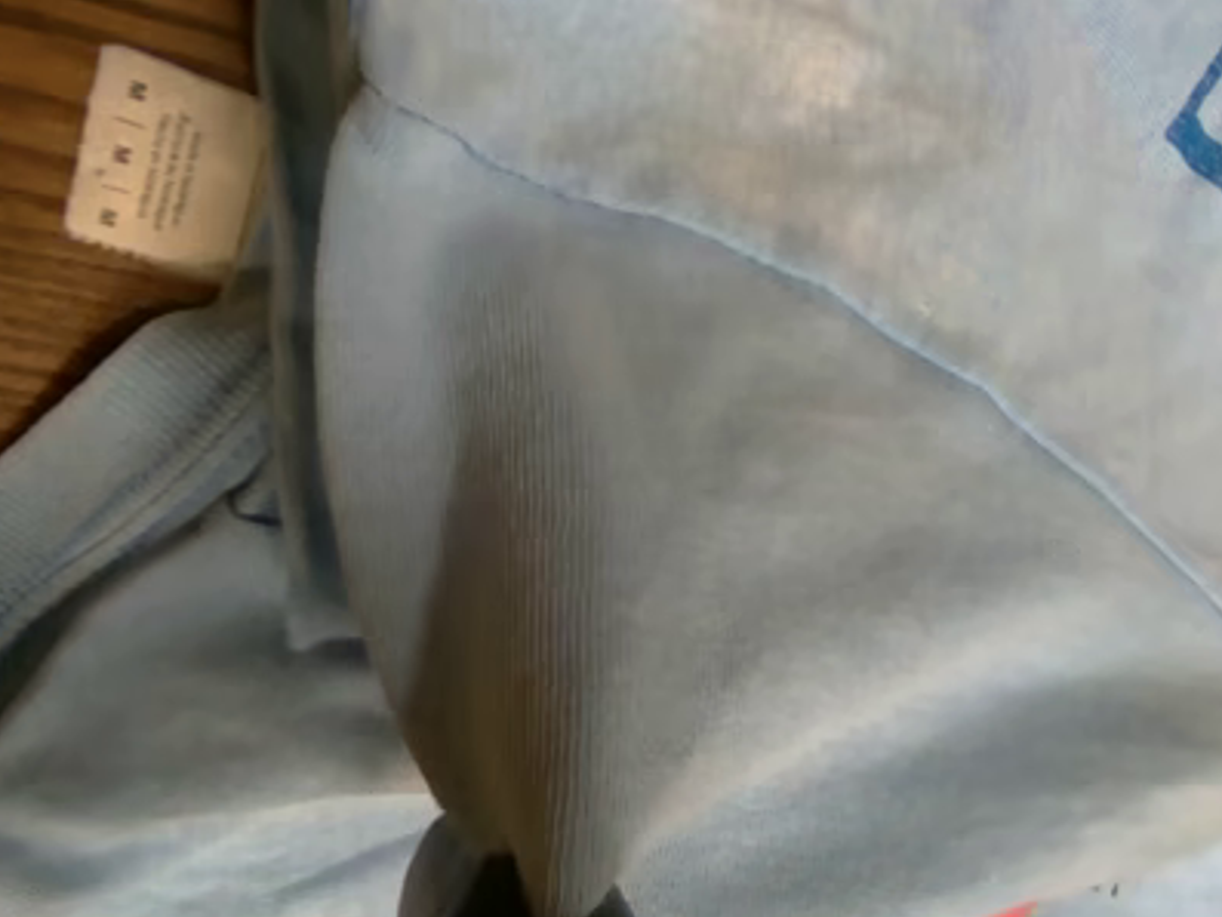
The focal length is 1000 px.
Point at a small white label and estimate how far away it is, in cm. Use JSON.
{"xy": [170, 136], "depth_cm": 13.8}
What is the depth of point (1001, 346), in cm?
18.7
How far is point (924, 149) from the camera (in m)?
0.17
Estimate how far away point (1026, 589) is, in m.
0.20
